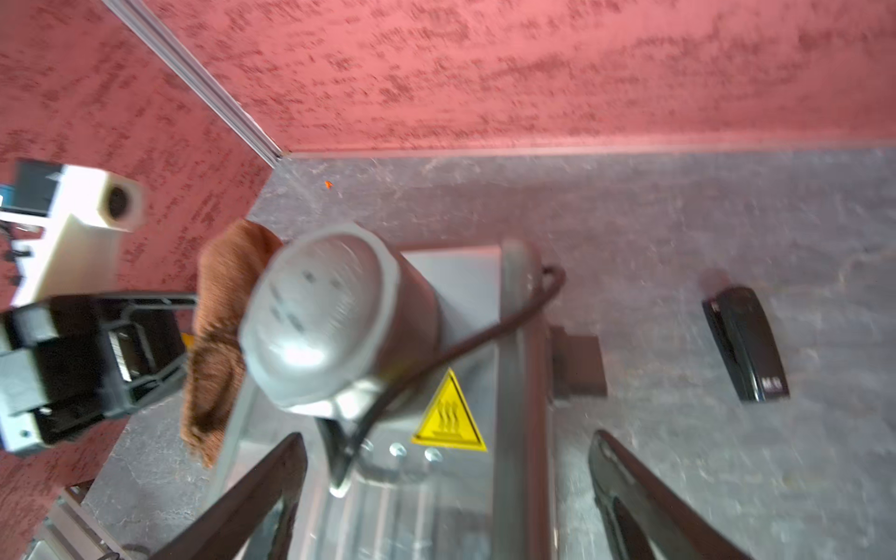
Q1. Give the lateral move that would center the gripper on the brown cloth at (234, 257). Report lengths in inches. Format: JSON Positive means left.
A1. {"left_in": 5.0}

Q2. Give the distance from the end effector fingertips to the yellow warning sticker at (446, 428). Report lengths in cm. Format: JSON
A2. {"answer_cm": 4.0}

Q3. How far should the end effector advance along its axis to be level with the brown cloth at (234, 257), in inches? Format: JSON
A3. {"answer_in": 4.3}

